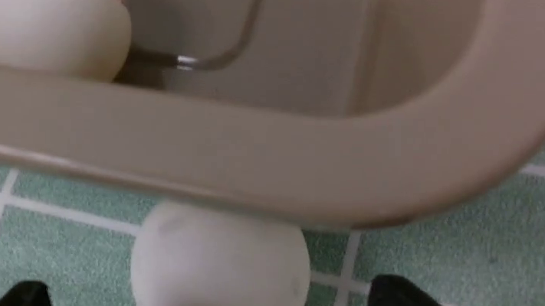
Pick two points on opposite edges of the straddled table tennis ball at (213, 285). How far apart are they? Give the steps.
Physical span ≈ 3.7 cm
Edges: (131, 269), (304, 303)
Apparent span = √((304 - 131)² + (303 - 269)²) = 176 px
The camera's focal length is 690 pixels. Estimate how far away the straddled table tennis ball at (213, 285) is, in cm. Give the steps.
Distance from the camera = focal length × physical span / apparent span = 690 × 3.7 / 176 = 14.5 cm
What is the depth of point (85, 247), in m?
0.184
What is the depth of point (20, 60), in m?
0.173
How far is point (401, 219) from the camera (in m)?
0.085
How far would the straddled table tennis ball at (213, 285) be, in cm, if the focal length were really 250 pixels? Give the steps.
Distance from the camera = focal length × physical span / apparent span = 250 × 3.7 / 176 = 5.3 cm
